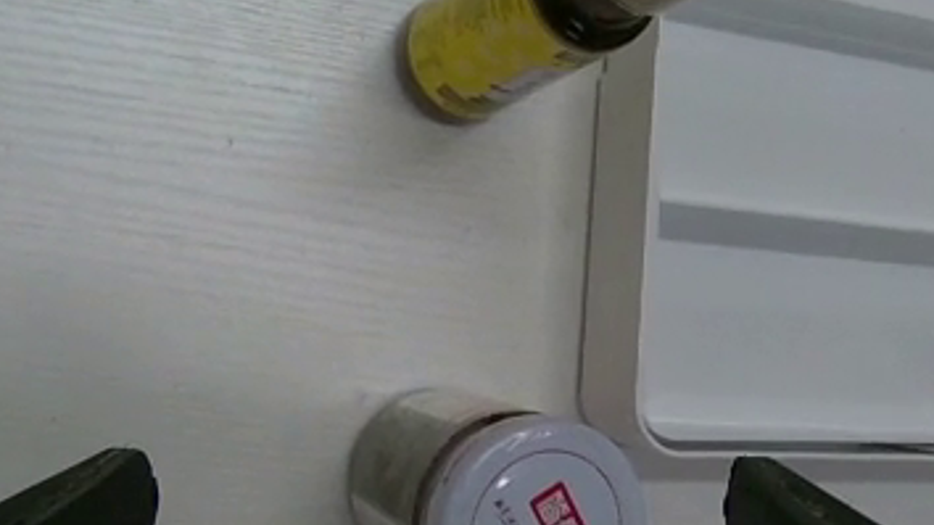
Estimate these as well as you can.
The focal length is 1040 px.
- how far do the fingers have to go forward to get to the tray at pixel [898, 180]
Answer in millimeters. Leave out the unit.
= 246
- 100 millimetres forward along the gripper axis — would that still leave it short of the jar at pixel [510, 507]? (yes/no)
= No
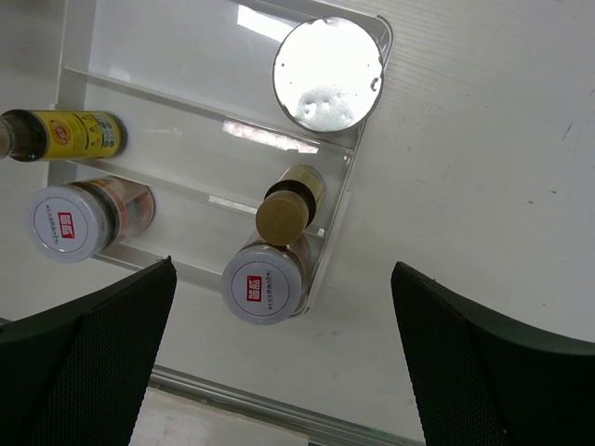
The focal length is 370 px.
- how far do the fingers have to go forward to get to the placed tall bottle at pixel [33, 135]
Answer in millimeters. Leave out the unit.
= 124
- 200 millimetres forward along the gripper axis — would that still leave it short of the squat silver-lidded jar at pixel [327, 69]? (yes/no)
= No
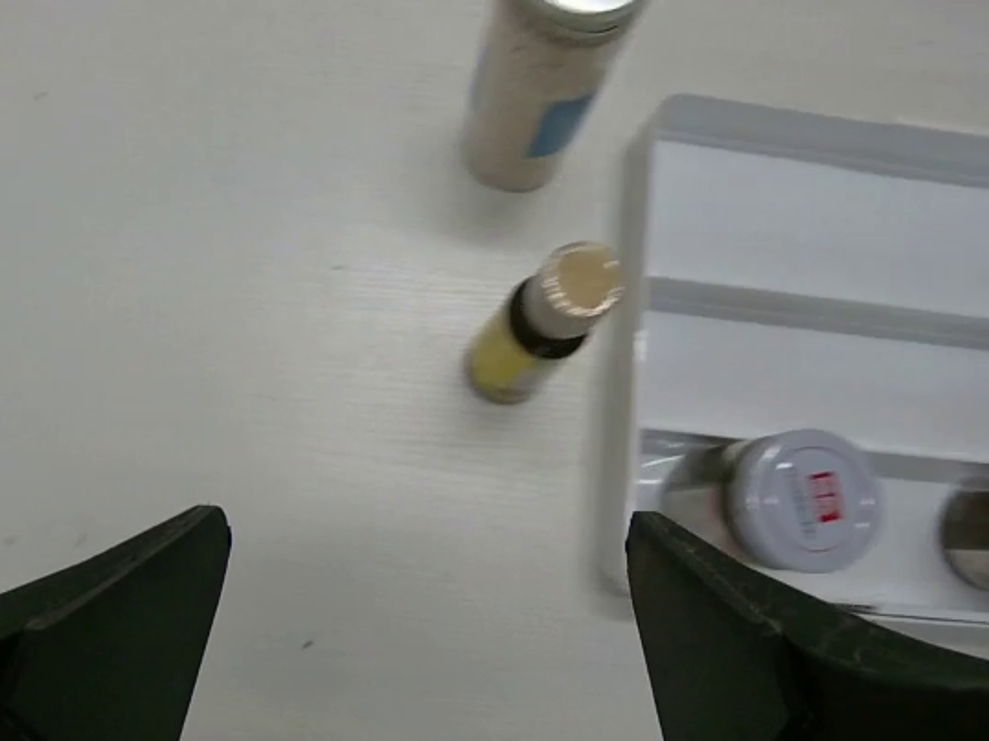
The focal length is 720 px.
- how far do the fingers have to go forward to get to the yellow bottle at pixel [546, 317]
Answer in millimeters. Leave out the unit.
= 117
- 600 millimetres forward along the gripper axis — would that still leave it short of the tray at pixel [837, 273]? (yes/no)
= No
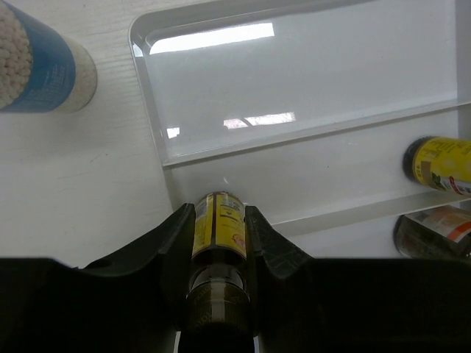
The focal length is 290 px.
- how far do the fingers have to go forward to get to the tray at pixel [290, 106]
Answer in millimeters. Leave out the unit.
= 121
